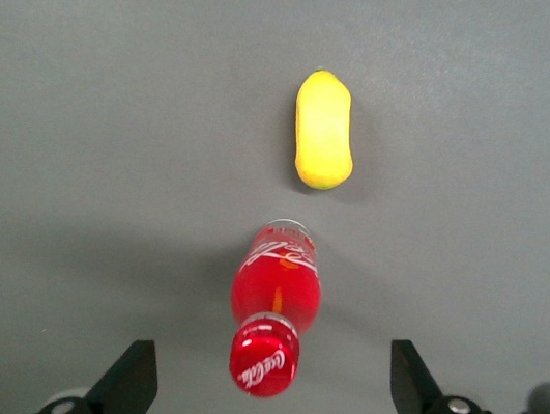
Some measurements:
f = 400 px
How far off is point column 186, row 376 from whoever took this picture in centimeters? Number only.
Answer: 35.4
Depth reading at point column 362, row 296 in centimeters? Number only.
Answer: 33.7
What's the camera depth reading for point column 33, row 191 in centimeters? Number only.
Answer: 33.6
What's the depth of point column 351, row 365 in this frame in centimeters? Number only.
Answer: 34.7
Let me know the depth of point column 31, row 266. Use centimeters. Number only.
Answer: 34.6
Along the viewing direction, how far away is point column 378, row 373 in centimeters? Number only.
Answer: 34.6
